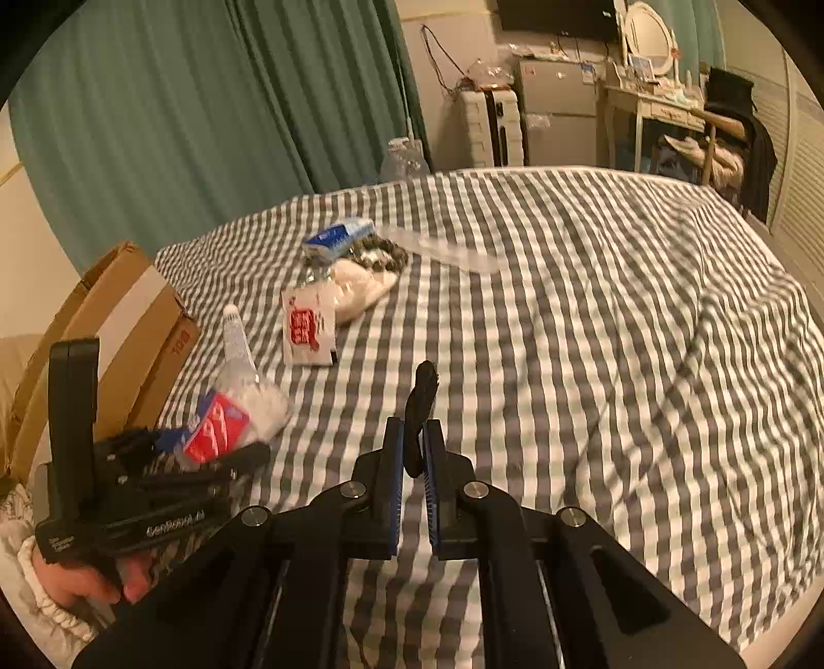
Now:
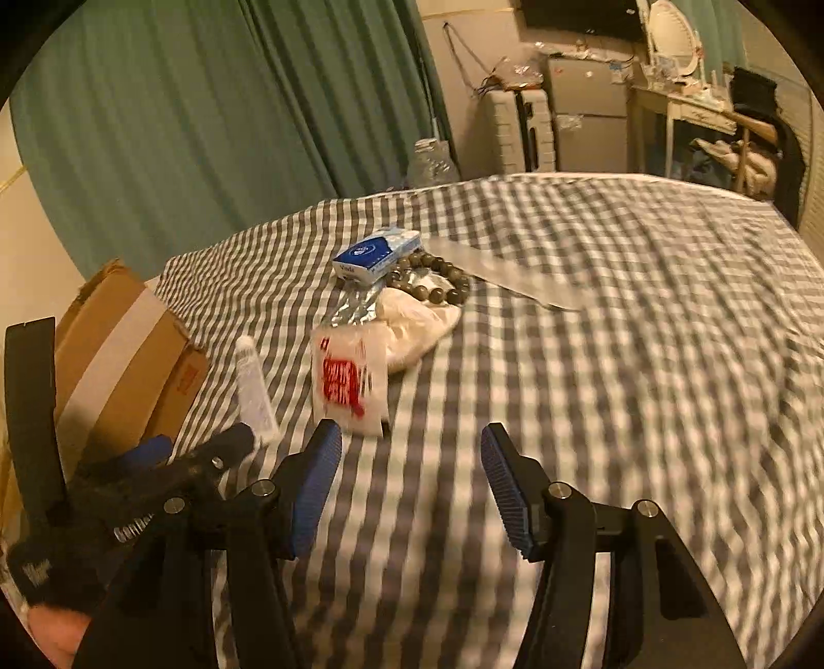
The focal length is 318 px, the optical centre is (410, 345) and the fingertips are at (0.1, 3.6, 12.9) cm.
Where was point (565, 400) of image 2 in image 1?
[473, 337]
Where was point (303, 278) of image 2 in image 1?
[278, 260]
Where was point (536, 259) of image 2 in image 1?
[464, 237]
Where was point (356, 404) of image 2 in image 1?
[313, 341]
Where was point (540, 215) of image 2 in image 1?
[474, 203]
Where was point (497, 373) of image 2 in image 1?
[421, 319]
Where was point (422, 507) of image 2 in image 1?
[358, 415]
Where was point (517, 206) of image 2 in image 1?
[455, 196]
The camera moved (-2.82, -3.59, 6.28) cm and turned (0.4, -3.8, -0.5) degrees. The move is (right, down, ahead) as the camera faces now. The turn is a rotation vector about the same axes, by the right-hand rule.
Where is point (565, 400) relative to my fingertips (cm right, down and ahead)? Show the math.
Same point in image 1: (473, 337)
Lens distortion: too large to triangulate
Depth ≈ 16.9 cm
Right of the camera ≈ 9.1 cm
Down from the camera ≈ 3.2 cm
Offset = (right, down, depth) - fingertips = (9.1, 3.2, 16.9) - (0.1, 3.6, 12.9) = (9.0, -0.4, 4.0) cm
Between the fingers? no
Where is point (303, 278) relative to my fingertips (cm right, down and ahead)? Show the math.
Same point in image 1: (278, 260)
Lens distortion: too large to triangulate
Depth ≈ 31.3 cm
Right of the camera ≈ -11.2 cm
Down from the camera ≈ -6.9 cm
Offset = (right, down, depth) - fingertips = (-11.2, -6.9, 31.3) - (0.1, 3.6, 12.9) = (-11.3, -10.5, 18.4) cm
Between the fingers? no
